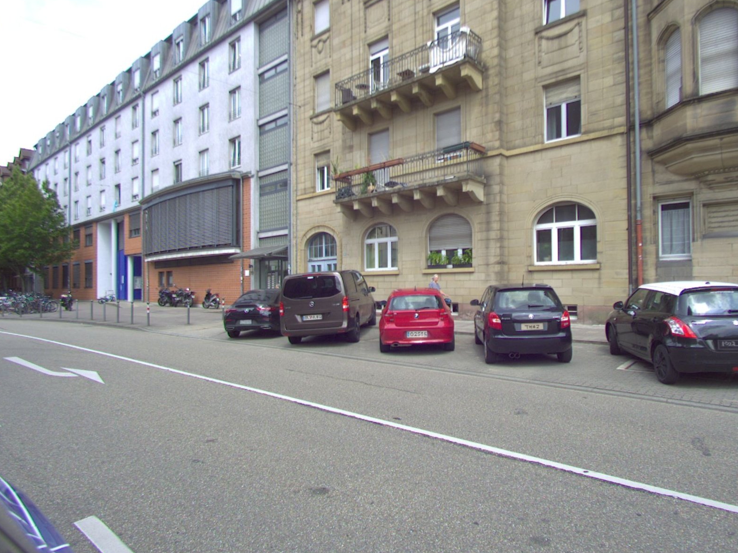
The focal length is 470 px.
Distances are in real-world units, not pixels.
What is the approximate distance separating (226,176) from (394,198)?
13005mm

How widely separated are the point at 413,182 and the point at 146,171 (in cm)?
2672

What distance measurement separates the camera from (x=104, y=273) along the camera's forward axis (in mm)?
43633

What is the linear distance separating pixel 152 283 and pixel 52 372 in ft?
90.4

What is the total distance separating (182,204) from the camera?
29074 mm

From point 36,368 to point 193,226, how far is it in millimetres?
20162

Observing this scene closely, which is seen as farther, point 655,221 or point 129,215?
point 129,215

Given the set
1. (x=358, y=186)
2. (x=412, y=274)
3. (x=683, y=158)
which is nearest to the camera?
(x=683, y=158)

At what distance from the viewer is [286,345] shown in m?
12.8

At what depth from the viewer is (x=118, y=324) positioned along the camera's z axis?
2112cm

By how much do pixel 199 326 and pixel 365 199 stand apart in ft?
26.9

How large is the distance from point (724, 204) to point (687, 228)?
99 cm

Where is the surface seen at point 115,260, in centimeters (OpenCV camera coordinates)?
(-2147, -134, 4097)

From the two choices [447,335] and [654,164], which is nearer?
[447,335]

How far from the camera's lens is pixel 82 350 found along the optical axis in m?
12.3

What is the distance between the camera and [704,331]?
6.46m

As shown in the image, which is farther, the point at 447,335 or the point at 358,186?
the point at 358,186

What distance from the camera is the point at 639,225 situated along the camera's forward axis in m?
12.3

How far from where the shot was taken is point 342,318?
38.2 ft

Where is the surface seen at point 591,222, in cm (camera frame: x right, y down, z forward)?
(658, -156, 1349)

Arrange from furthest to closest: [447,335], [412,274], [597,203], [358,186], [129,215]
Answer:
[129,215] > [358,186] > [412,274] > [597,203] > [447,335]

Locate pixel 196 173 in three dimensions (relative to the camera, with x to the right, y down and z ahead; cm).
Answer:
(-1091, -637, 3030)

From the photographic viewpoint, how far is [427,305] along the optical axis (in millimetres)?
11348
